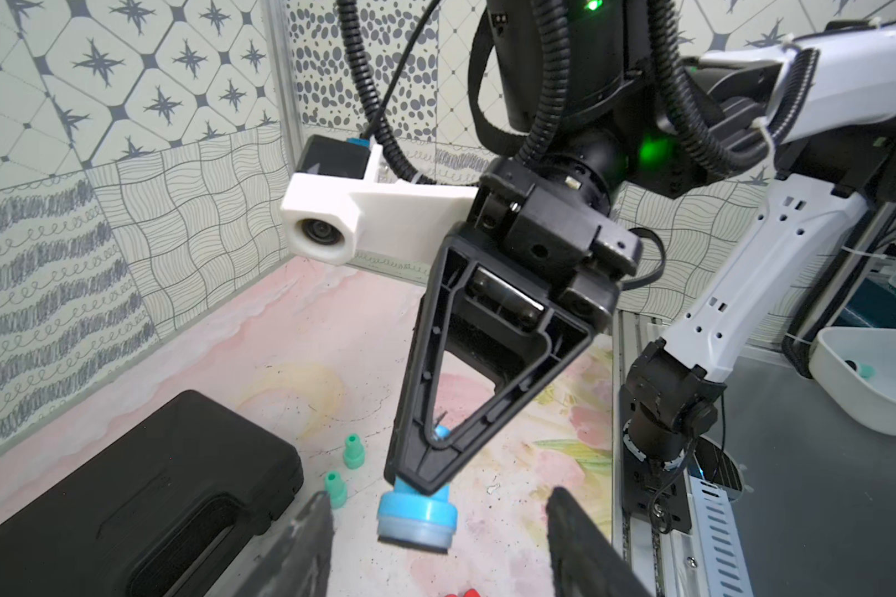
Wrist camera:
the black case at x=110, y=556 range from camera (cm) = 31.6
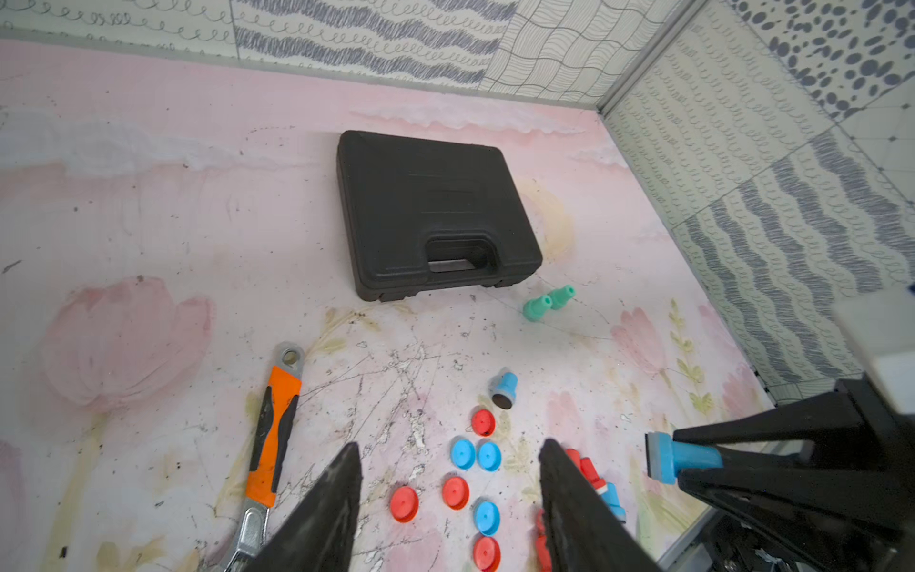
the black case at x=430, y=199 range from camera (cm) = 37.5
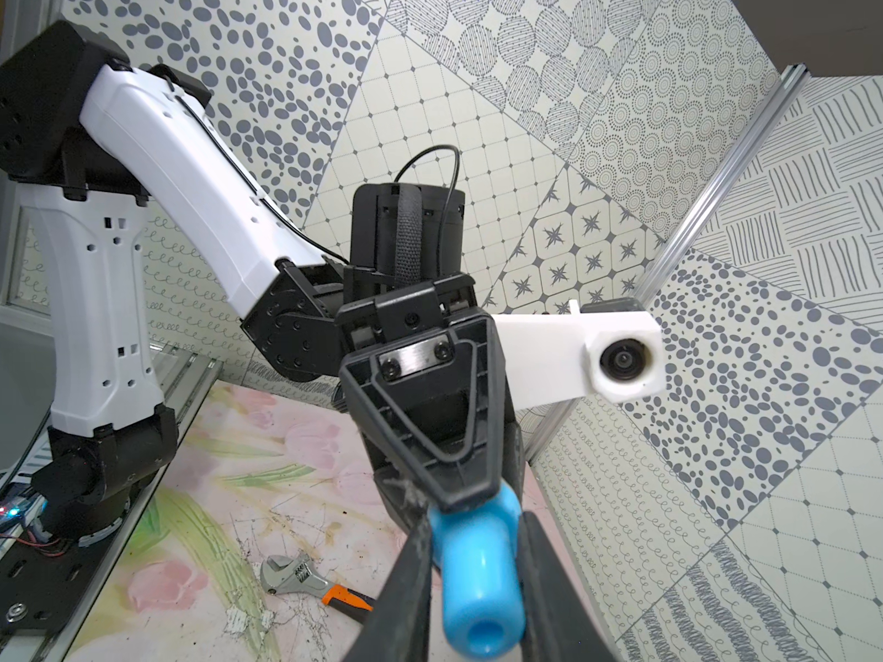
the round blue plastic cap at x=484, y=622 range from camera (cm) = 7.4
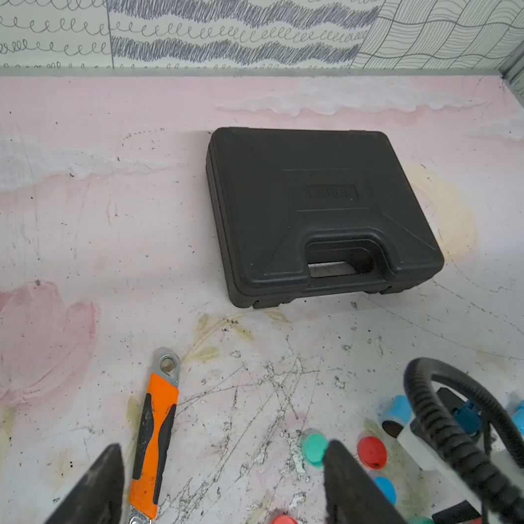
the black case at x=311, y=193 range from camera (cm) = 35.3
